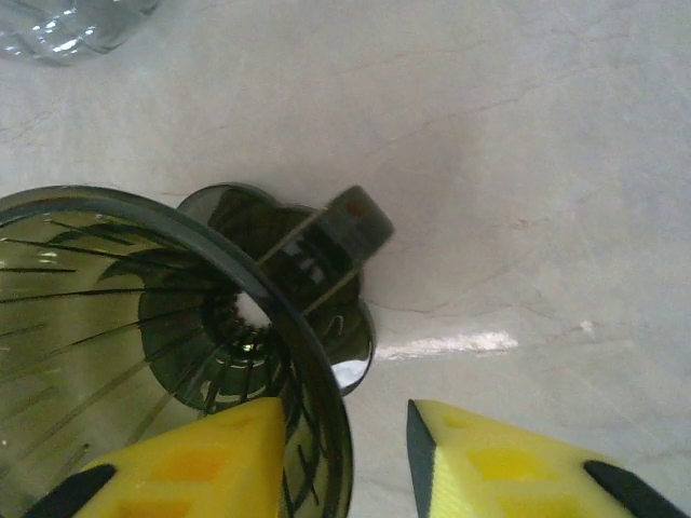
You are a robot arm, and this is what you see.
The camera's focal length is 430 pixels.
Depth to point [150, 385], please. Answer in cm.
Answer:
I'd estimate 14.9 centimeters.
Depth to point [157, 330], please. Answer in cm.
Answer:
I'd estimate 15.3 centimeters.
Depth to point [388, 352], please. Answer in cm.
Answer:
I'd estimate 16.0 centimeters.
Depth to point [145, 44], please. Answer in cm.
Answer:
I'd estimate 15.1 centimeters.
Depth to point [410, 398], please. Answer in cm.
Answer:
I'd estimate 16.3 centimeters.
Depth to point [175, 271], please. Answer in cm.
Answer:
I'd estimate 14.7 centimeters.
How far back from the lens is point [577, 465] (cm)?
Answer:
6.2 centimeters from the camera.
Roughly how far is point [175, 271] from point [150, 385] in the actual scene (cm)?
Answer:
It's about 4.2 centimeters.
